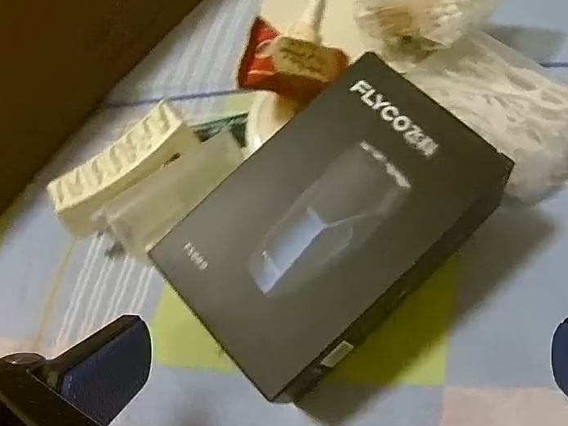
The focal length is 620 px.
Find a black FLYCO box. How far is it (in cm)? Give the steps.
Location: (374, 186)
Edges: (213, 335), (448, 113)
Apparent size = √((448 − 213)² + (335 − 113)²) = 323 px
True size ≈ 12.4 cm
Distance from the camera = focal length × true size / apparent size = 620 × 12.4 / 323 = 23.8 cm
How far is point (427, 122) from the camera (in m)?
0.239
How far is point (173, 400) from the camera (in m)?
0.275
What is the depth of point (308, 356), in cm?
21.6
